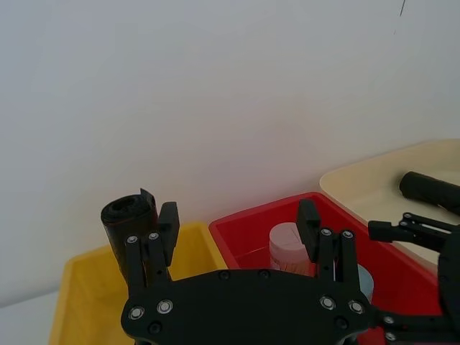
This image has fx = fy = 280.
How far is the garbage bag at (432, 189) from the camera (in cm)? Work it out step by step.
Real size ≈ 4.4 cm
Edge pixels: (428, 203), (436, 179)
Size in the image = √((436 - 428)² + (203 - 179)²) = 25 px
Distance from the camera = focal length · real size / size in the image = 280 · 4.4 / 25 = 49.3 cm
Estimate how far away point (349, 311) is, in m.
0.098
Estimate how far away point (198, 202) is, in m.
0.408
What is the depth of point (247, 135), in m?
0.397
